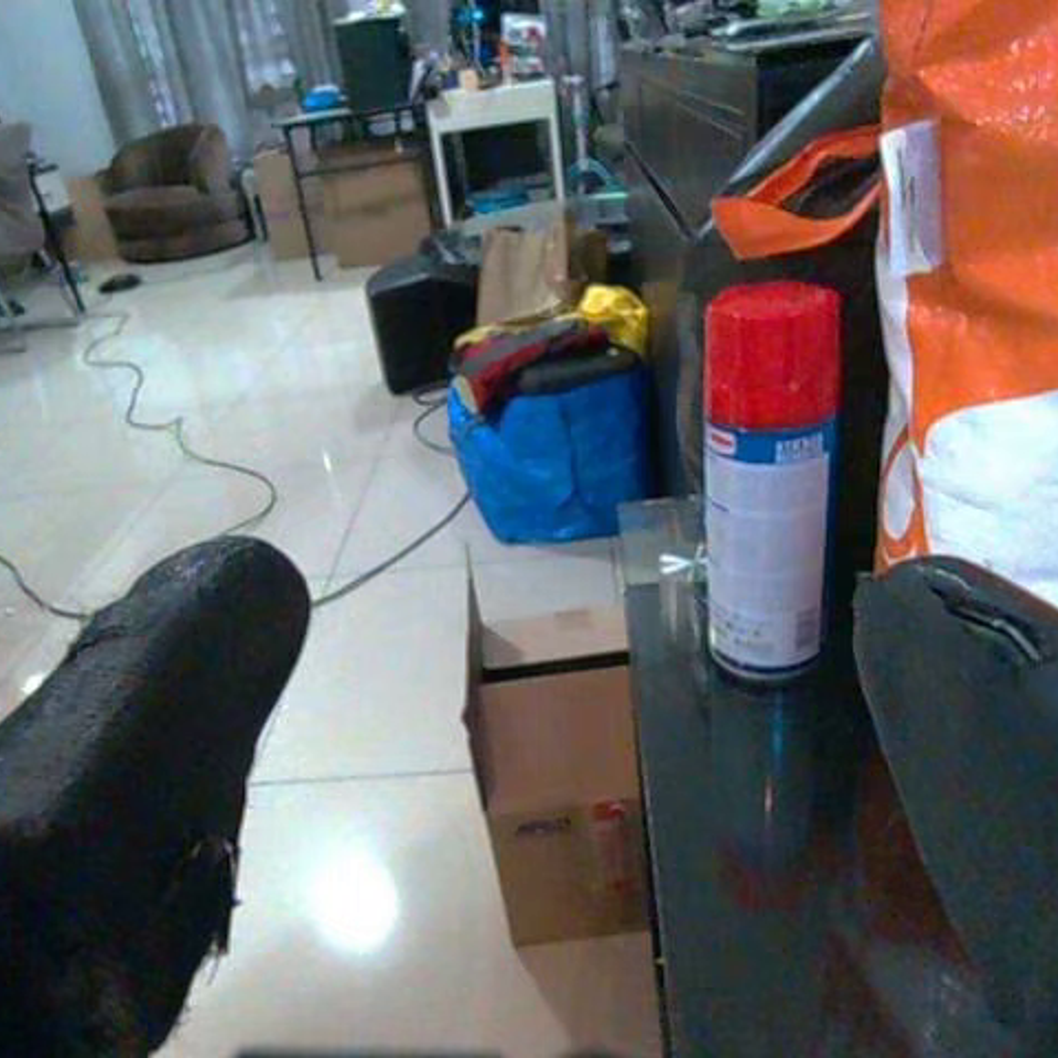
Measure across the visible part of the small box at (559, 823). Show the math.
Real size ≈ 40.6 cm
Endpoints: (540, 618), (570, 936)
Size in pixels = √((570 - 540)² + (936 - 618)²) = 319 px
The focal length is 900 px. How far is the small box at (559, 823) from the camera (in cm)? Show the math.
Distance = focal length · real size / size in pixels = 900 · 40.6 / 319 = 114.5 cm
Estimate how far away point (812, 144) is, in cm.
43.6
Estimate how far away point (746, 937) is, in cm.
35.8
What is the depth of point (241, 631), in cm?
8.5
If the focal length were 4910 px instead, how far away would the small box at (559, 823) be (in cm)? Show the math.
Distance = focal length · real size / size in pixels = 4910 · 40.6 / 319 = 624.9 cm
